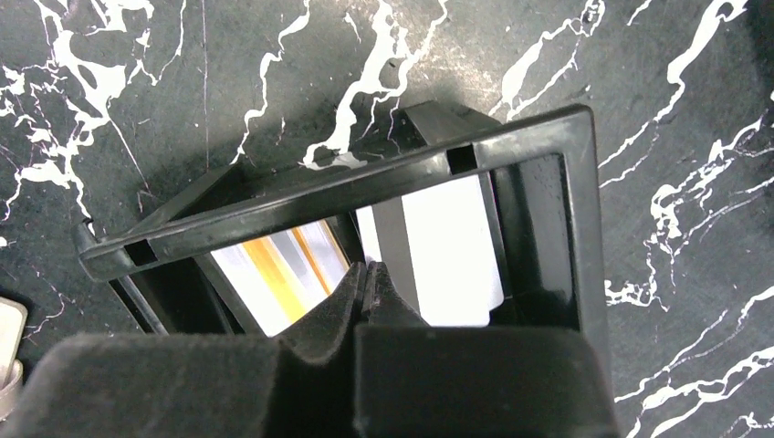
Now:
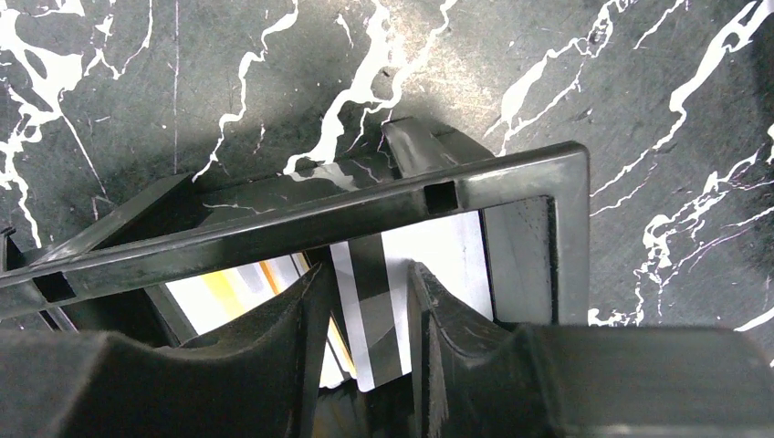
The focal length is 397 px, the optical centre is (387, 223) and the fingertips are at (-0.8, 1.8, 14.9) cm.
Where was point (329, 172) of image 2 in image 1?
[344, 160]
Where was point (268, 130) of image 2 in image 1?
[288, 123]
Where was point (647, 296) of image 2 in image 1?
[659, 266]
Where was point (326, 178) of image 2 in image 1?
[343, 165]
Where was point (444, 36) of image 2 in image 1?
[444, 26]
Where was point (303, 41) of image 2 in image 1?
[315, 40]
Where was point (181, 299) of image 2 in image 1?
[223, 267]
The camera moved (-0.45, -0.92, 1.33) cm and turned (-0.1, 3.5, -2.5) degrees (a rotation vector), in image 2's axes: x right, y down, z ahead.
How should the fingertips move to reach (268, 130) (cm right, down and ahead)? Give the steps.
Same point in image 1: (288, 123)
Lens distortion: small
Corrected for the turn = (288, 123) rotated by (0.1, -3.5, 2.5) degrees = (266, 116)
Disparity in y = 116 − 130 = -14 px
Pixels from centre = 116 − 223 = -107 px
Depth = (focal length × move down − pixels from centre × move ahead) ÷ disparity = (397 × (-0.92) − (-107) × 1.33) ÷ (-14) = (-365.24 − (-142.31)) ÷ (-14) = -222.93 ÷ (-14) = 15.9 cm
Right of the camera = (x − centre x) × depth ÷ focal length = (268 − 387) × 15.9 ÷ 397 = -4.8 cm
Down from the camera = (y − centre y) × depth ÷ focal length = (130 − 223) × 15.9 ÷ 397 = -3.7 cm
From the fingertips = (right, down, depth) − fingertips = (-4.8, -3.7, 15.9) − (-0.8, 1.8, 14.9) = (-4.0, -5.5, 1.0) cm
Would closing now pinch that exact spot? no
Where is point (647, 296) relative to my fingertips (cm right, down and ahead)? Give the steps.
Same point in image 1: (659, 266)
Lens distortion: small
Corrected for the turn = (659, 266) rotated by (0.1, -3.5, 2.5) degrees = (623, 275)
Disparity in x = 623 − 647 = -24 px
Pixels from centre = 623 − 387 = 236 px
Depth = (focal length × move right − pixels from centre × move ahead) ÷ disparity = (397 × (-0.45) − 236 × 1.33) ÷ (-24) = (-178.65 − 313.88) ÷ (-24) = -492.53 ÷ (-24) = 20.5 cm
Right of the camera ≈ 13.6 cm
Down from the camera ≈ 3.8 cm
From the fingertips = (right, down, depth) − fingertips = (13.6, 3.8, 20.5) − (-0.8, 1.8, 14.9) = (14.4, 2.0, 5.6) cm
Would closing now pinch that exact spot? no
